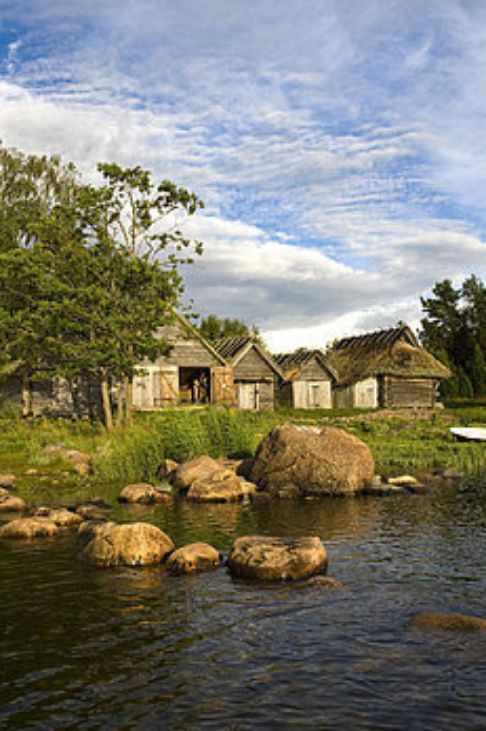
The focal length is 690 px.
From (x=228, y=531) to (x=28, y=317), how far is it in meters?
20.9

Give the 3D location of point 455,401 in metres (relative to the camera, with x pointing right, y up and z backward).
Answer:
(17.54, -3.03, -56.90)

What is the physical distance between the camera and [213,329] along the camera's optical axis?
75.3 metres

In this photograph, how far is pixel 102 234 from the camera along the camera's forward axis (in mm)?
30712

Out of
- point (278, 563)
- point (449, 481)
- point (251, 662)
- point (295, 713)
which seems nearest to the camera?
point (295, 713)

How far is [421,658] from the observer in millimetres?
6582

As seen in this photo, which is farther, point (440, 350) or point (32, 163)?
point (440, 350)

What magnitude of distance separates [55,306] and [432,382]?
31702mm

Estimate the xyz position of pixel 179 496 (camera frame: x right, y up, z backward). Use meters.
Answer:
(-1.78, -3.70, -19.17)

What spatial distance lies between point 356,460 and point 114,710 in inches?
581

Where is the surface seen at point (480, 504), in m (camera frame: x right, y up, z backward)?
(5.96, -3.50, -17.07)

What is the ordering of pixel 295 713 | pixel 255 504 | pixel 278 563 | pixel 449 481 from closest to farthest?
pixel 295 713 → pixel 278 563 → pixel 255 504 → pixel 449 481

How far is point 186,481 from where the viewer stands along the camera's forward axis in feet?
63.7

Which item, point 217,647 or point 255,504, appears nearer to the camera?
point 217,647

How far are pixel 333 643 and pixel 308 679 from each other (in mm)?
1009

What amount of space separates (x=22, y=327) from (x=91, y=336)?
12.1 ft

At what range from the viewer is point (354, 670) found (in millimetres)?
6307

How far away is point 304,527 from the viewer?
14.1 meters

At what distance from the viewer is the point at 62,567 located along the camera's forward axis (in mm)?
10677

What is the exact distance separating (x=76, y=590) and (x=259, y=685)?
4.14 m

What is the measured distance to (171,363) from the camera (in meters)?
38.3

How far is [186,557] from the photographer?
10.5 m

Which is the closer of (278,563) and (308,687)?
(308,687)
